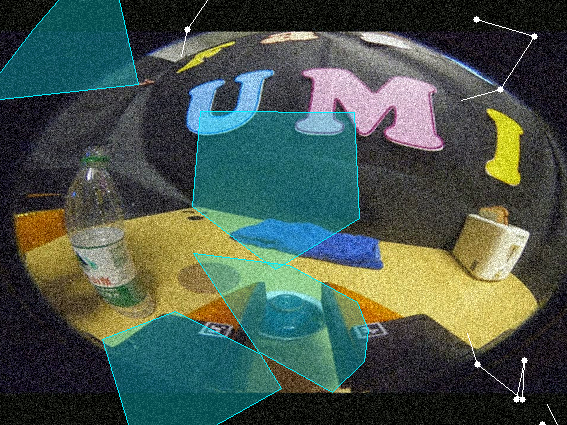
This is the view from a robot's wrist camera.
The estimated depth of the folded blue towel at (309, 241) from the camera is 45.5 centimetres.
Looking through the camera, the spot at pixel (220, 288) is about 25.1 centimetres away.
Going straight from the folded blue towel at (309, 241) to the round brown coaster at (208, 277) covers 26.2 centimetres.
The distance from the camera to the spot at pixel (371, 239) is 45.1 centimetres.
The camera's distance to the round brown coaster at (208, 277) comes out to 27.8 centimetres.
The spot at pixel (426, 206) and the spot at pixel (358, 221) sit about 20.9 centimetres from each other.
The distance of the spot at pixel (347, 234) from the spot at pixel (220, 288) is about 36.5 centimetres.
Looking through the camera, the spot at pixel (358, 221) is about 50.6 centimetres away.
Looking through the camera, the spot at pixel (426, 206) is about 40.9 centimetres away.
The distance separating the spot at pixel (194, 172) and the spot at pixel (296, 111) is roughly 45.3 centimetres.
